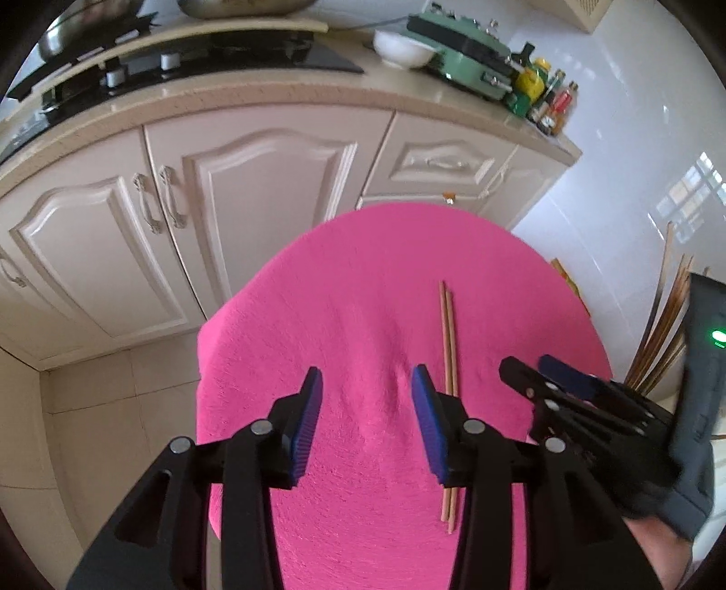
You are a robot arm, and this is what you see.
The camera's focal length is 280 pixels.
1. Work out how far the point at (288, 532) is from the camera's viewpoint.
14.3 cm
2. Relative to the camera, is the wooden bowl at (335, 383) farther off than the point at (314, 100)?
This photo doesn't show any wooden bowl.
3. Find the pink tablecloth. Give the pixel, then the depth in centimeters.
(363, 282), 26.3 cm
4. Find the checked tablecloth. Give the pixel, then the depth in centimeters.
This image doesn't seem to have a checked tablecloth in it.
